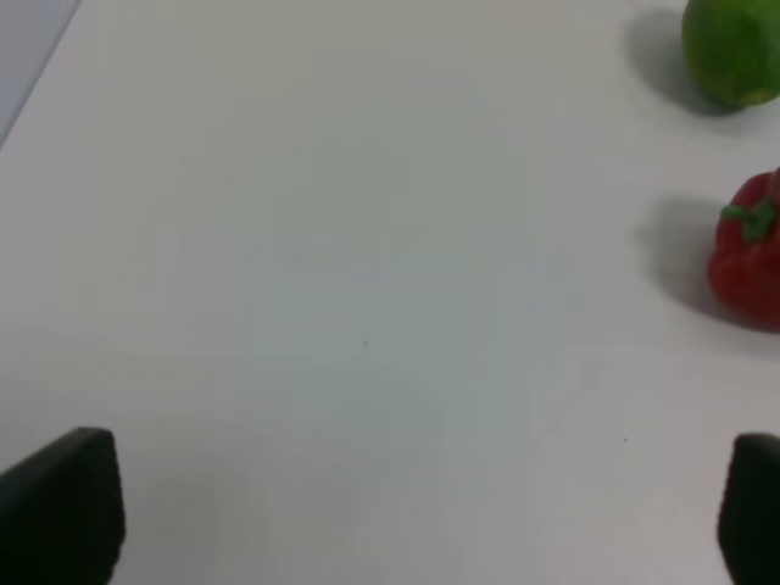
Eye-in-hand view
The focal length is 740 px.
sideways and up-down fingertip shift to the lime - 19.0cm to the right and 3.8cm up
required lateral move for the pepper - right
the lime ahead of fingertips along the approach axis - 34.4cm
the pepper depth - 37.4cm
